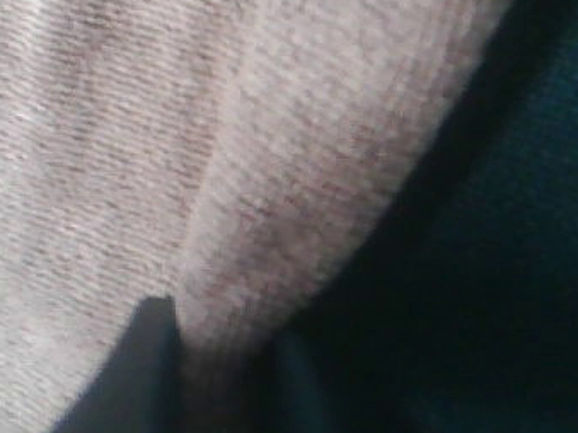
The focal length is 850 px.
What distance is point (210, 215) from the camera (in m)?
0.115

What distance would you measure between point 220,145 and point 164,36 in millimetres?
18

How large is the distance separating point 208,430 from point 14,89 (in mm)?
62

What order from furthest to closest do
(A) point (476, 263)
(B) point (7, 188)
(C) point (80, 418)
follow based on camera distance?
(B) point (7, 188), (A) point (476, 263), (C) point (80, 418)

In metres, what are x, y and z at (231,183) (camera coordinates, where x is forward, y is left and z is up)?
(0.113, 0.008, 0.004)

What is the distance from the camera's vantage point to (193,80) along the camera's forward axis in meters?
0.119

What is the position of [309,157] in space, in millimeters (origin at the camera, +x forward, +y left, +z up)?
(106, -3, 7)

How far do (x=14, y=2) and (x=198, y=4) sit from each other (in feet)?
0.114

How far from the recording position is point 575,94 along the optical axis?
0.109 m

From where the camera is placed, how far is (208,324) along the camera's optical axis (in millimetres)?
112

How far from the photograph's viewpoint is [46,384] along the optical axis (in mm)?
145

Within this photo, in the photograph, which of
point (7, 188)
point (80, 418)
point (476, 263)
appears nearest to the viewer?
point (80, 418)

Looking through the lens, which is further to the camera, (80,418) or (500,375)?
(500,375)

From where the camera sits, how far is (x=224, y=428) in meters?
0.113

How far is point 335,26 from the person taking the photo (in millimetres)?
103

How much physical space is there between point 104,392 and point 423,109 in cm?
4.9

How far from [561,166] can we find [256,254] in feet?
0.132

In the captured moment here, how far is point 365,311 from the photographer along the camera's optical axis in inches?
4.63

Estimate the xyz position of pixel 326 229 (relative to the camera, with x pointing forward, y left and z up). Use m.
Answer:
(0.109, -0.005, -0.002)

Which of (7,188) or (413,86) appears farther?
(7,188)

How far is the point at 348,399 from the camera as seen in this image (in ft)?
0.296

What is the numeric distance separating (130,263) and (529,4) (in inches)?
2.71

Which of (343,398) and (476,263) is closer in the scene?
(343,398)
